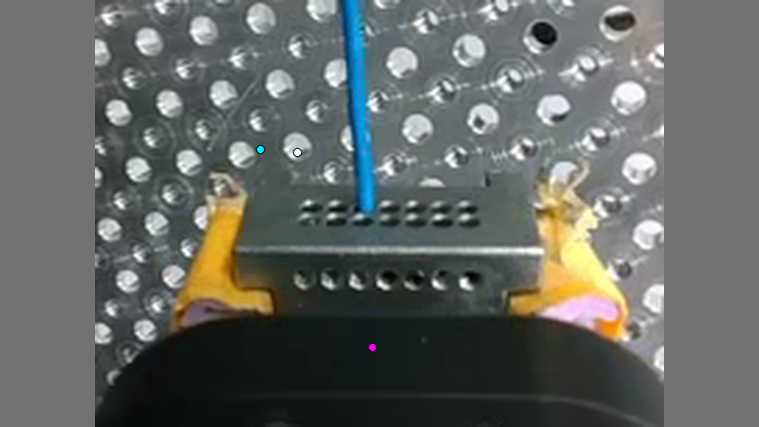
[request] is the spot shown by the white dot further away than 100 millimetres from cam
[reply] Yes
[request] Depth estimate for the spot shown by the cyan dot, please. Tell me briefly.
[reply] Around 267 millimetres.
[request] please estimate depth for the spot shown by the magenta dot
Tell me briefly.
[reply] 84 millimetres or so.
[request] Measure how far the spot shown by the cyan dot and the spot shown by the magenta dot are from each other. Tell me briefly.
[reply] Just about 190 millimetres.
